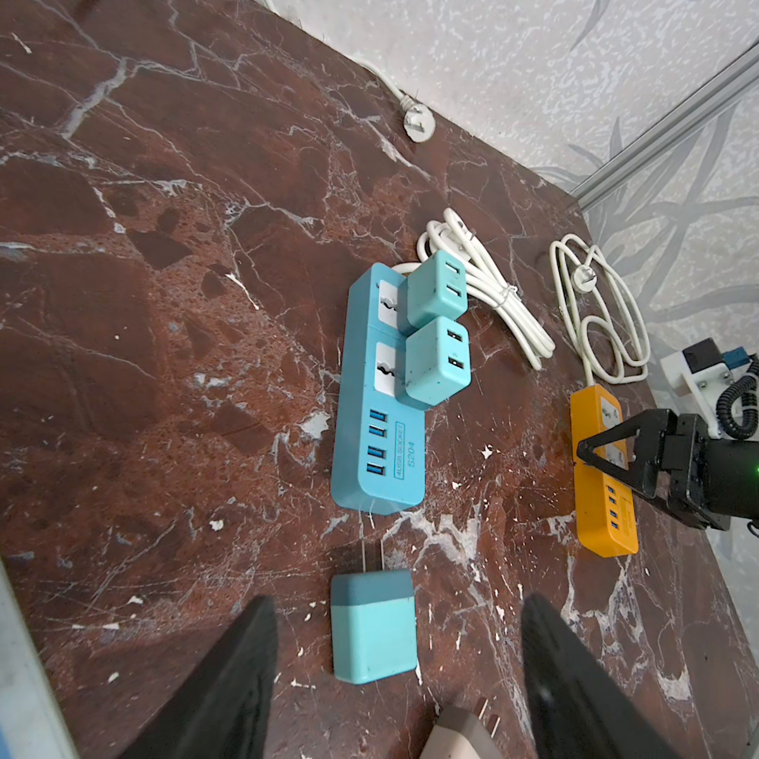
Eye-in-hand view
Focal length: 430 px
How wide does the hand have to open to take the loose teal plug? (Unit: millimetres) about 45 millimeters
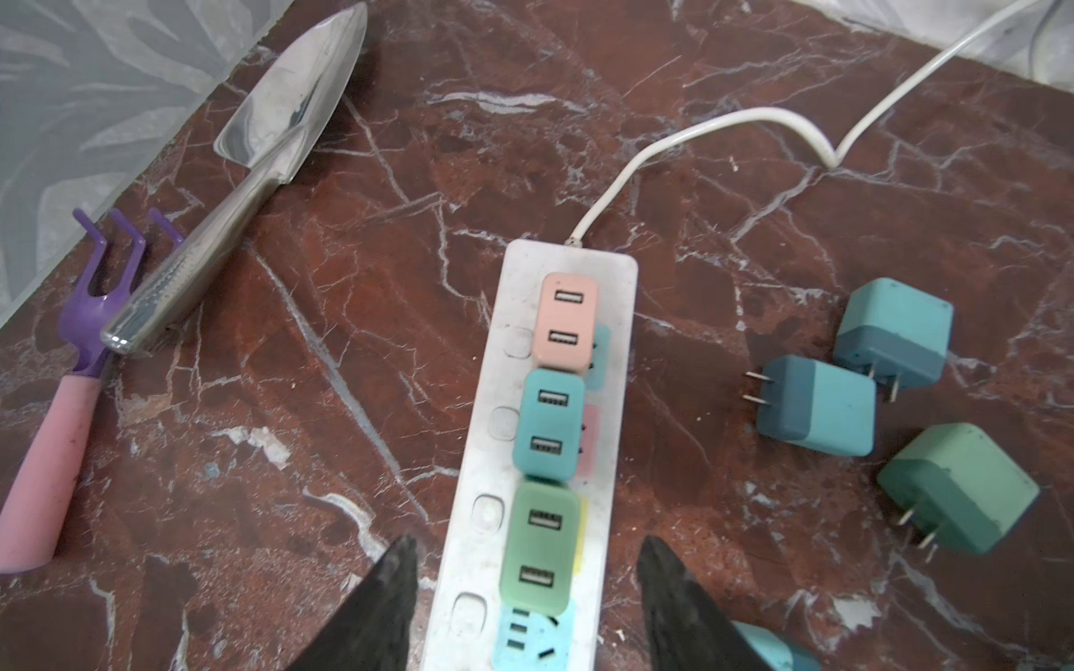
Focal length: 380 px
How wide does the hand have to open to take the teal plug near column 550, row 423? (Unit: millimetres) about 26 millimeters
